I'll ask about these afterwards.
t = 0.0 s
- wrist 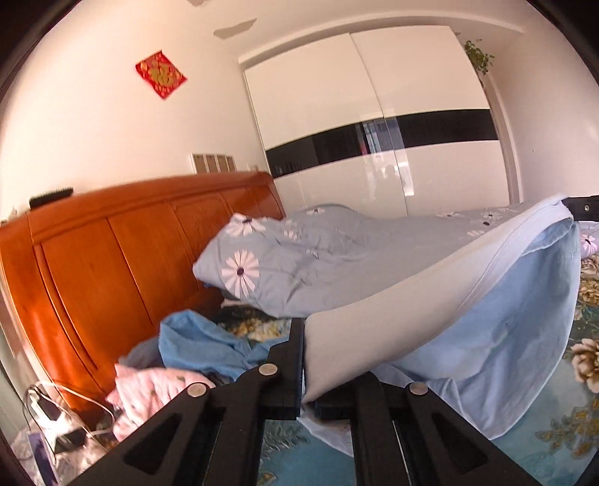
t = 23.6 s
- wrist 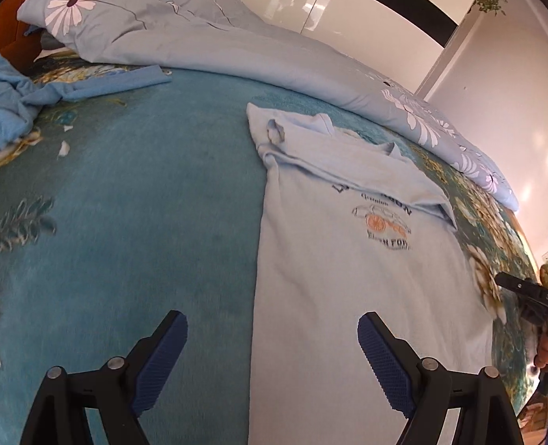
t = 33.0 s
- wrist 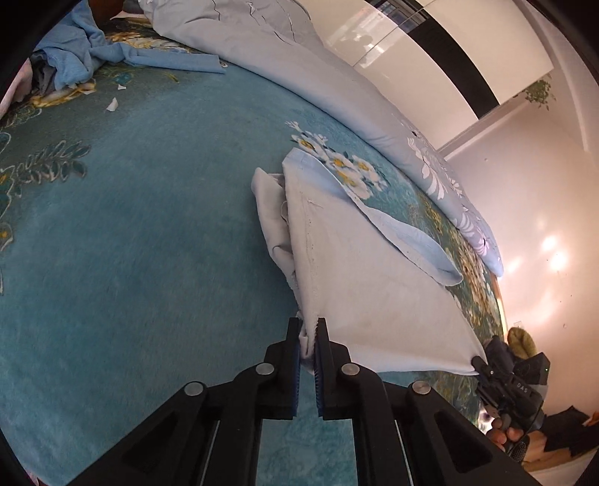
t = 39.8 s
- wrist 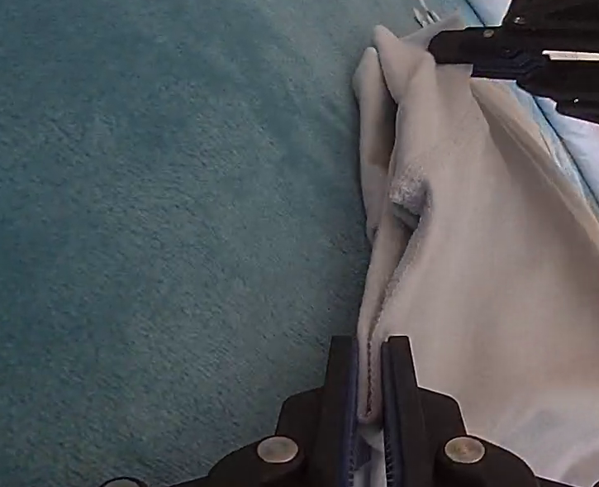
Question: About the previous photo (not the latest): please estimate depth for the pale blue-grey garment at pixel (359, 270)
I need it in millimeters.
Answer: 199

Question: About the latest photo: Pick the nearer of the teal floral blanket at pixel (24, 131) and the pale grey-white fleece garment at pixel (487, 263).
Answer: teal floral blanket

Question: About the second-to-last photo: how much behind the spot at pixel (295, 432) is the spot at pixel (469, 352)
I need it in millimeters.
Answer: 108

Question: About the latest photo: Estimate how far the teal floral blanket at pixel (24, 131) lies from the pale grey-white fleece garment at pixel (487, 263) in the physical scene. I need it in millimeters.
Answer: 154

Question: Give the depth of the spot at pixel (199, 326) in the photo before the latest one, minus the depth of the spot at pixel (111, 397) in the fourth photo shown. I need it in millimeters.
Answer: 51

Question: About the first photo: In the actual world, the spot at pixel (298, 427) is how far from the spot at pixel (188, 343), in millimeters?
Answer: 336

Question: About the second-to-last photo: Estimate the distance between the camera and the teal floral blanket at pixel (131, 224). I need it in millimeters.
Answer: 137

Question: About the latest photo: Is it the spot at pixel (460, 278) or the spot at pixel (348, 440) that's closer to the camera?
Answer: spot at pixel (348, 440)

